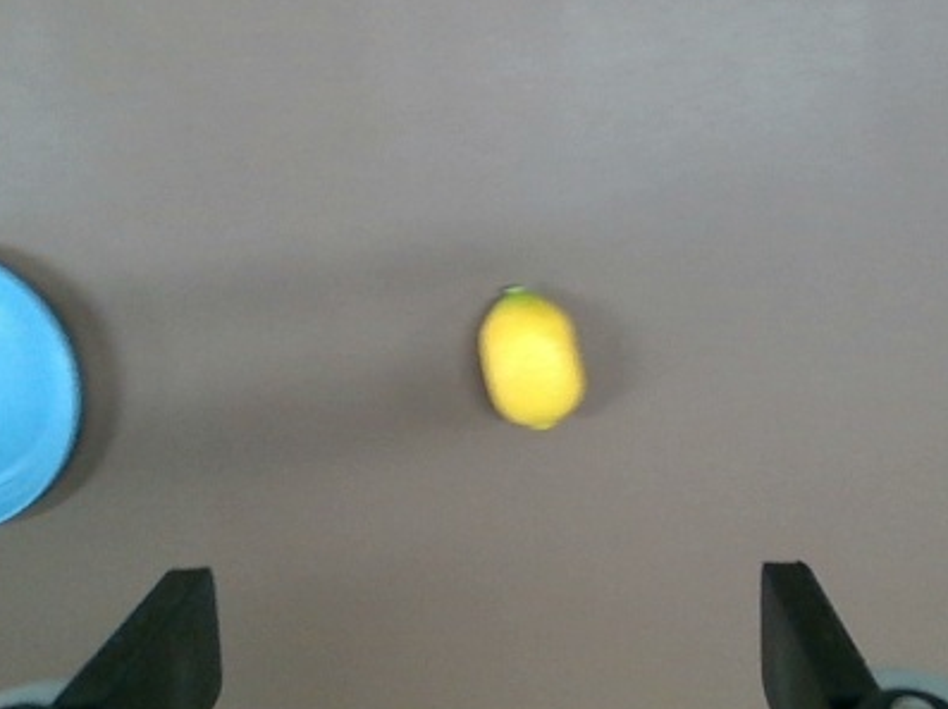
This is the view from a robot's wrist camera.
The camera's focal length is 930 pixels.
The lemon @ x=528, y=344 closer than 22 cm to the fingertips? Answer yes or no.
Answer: no
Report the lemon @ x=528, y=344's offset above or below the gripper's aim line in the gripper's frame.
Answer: down 5.1 cm
